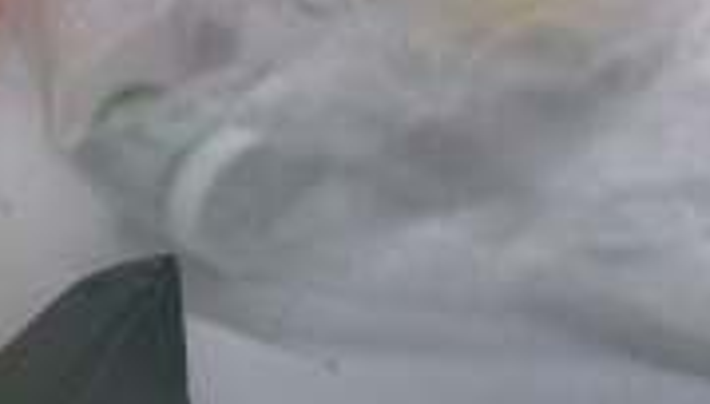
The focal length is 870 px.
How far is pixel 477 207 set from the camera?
257mm

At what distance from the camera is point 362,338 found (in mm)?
235

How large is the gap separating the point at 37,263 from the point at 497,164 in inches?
5.73

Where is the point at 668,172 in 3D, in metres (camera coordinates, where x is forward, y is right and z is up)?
(0.249, 0.093, 0.009)

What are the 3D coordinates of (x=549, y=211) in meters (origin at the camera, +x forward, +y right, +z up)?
(0.251, 0.058, -0.003)

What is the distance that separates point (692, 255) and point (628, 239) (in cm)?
1.8

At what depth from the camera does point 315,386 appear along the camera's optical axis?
227 millimetres

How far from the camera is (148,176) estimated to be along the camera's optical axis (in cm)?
26.3

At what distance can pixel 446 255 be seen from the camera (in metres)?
0.248

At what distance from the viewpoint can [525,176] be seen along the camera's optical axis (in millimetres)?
259

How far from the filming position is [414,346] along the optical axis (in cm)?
23.1

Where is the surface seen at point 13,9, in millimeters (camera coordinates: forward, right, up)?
(358, -134, 76)

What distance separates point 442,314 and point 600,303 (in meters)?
0.043

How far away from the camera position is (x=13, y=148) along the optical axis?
31.8cm

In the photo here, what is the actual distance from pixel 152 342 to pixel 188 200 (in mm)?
172

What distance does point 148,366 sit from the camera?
0.086m
